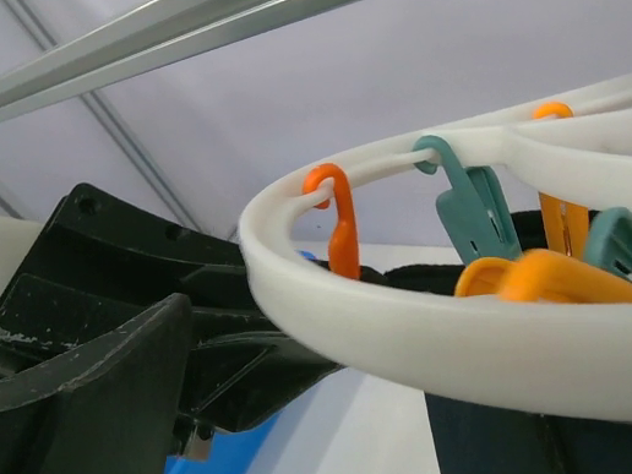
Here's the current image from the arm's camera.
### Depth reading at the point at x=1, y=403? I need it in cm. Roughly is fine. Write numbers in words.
Seven centimetres.

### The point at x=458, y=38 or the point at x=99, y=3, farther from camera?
The point at x=99, y=3.

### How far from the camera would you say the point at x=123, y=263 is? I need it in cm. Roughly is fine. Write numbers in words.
Eighteen centimetres.

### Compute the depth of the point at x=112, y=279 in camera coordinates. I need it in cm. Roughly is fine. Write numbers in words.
Eighteen centimetres.

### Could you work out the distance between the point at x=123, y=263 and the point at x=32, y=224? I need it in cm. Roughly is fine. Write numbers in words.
Four centimetres.

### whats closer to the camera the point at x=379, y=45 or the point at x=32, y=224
The point at x=32, y=224.

